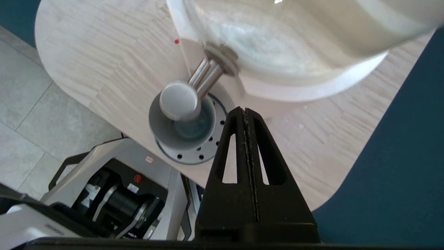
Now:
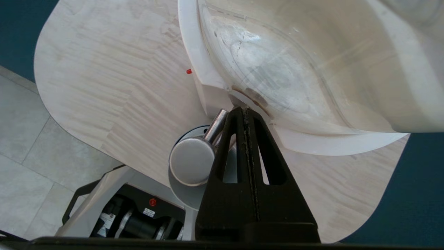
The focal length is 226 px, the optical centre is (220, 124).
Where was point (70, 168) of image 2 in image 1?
[62, 140]
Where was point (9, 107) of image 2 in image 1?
[9, 74]
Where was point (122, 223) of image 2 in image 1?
[106, 196]
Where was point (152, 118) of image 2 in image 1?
[139, 84]
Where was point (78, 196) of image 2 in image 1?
[67, 166]
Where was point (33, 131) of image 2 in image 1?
[29, 100]
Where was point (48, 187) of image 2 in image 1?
[38, 156]
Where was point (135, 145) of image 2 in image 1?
[121, 106]
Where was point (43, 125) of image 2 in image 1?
[40, 96]
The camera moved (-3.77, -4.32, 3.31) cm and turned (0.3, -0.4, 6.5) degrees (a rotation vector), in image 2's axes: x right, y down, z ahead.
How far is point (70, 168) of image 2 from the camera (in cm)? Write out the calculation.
Same point in image 1: (62, 140)
Lens distortion: small
With the camera's turn undone = (62, 140) rotated by (-0.3, 0.4, -6.5) degrees = (67, 159)
Parallax in y = 159 − 168 = -9 px, too small to triangulate
Depth ≈ 117.3 cm
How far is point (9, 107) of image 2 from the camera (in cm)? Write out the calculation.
Same point in image 1: (9, 74)
Lens distortion: small
With the camera's turn undone = (9, 74) rotated by (-0.3, 0.4, -6.5) degrees = (8, 99)
Parallax in y = 99 − 107 = -8 px, too small to triangulate
Depth ≈ 120.4 cm
